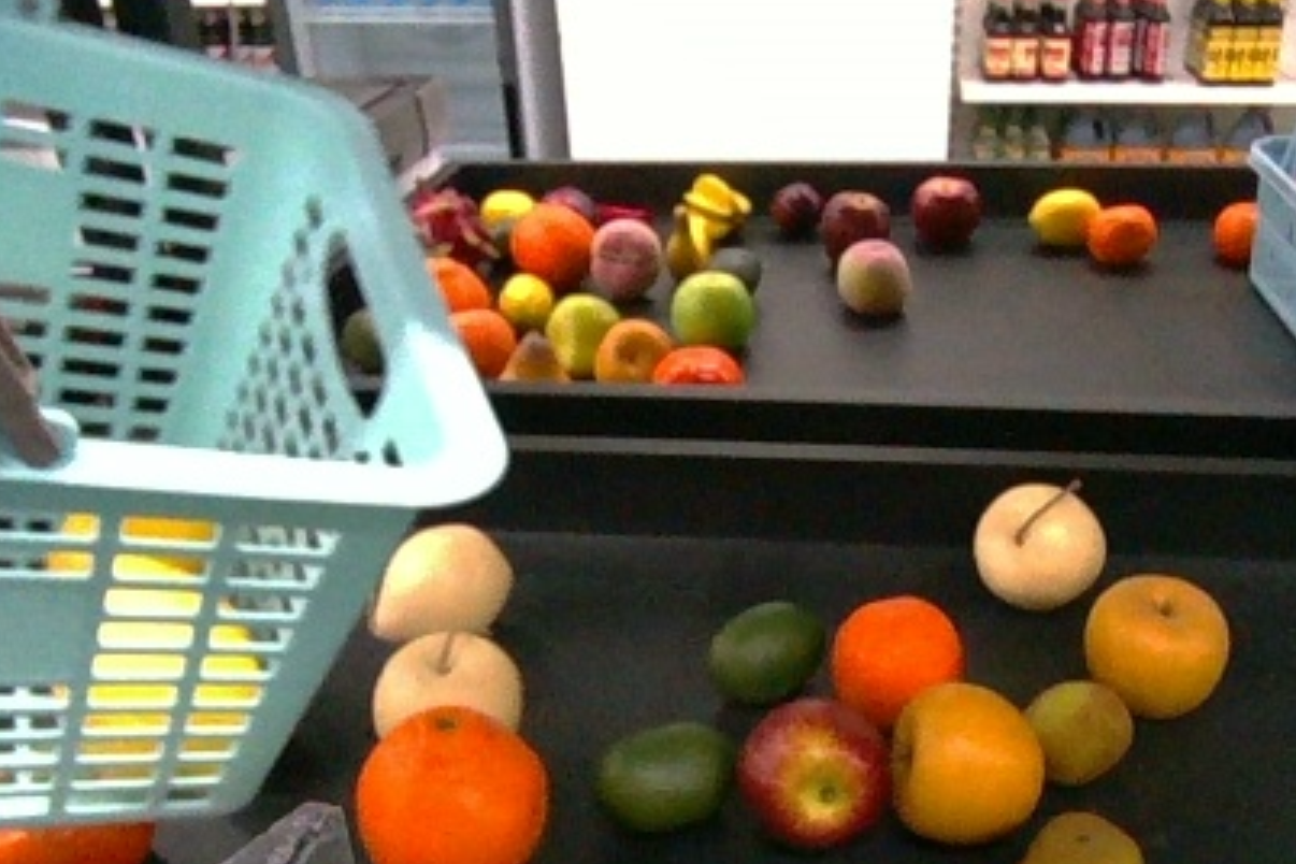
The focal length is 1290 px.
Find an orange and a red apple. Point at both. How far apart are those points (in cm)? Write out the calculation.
Orange: at (452, 791), depth: about 61.9 cm
Red apple: at (810, 762), depth: about 66.3 cm
Difference in the image plane: about 17.4 cm
Depth difference = 66.3 - 61.9 = 4.4 cm
Distance = sqrt(difference in the image plane^2 + depth difference^2) = sqrt(17.4^2 + 4.4^2) = 17.9 cm
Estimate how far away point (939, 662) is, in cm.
74.4
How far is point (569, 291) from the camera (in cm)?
141.7
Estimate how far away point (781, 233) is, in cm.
165.0
